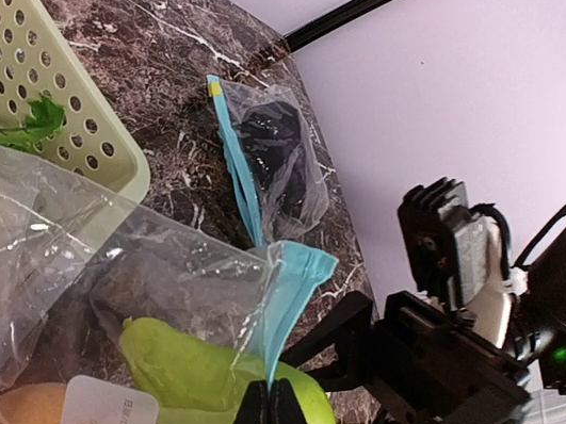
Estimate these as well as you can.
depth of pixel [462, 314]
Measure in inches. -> about 6.5in
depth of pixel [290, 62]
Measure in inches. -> about 26.1in
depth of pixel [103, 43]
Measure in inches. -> about 10.8in
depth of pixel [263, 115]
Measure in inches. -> about 14.6in
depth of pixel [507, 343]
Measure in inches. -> about 6.6in
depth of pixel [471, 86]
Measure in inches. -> about 23.7in
